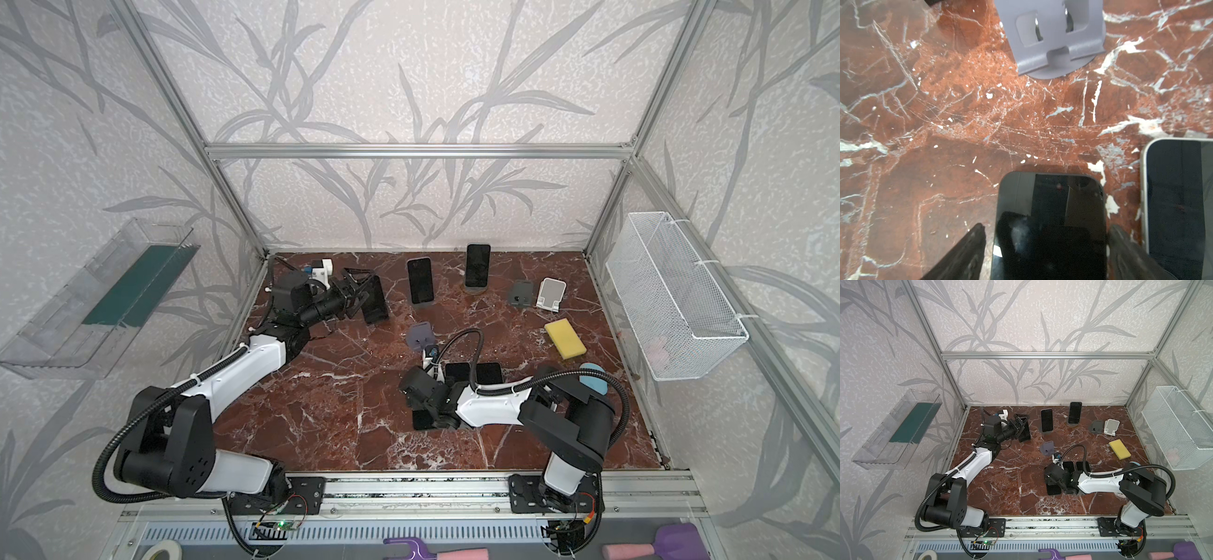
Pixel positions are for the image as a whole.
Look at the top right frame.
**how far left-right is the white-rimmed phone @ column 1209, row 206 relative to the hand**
3.6 inches to the right, roughly.

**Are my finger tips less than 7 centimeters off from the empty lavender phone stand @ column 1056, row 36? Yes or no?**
no

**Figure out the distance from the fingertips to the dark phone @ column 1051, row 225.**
0.3 inches from the fingertips.

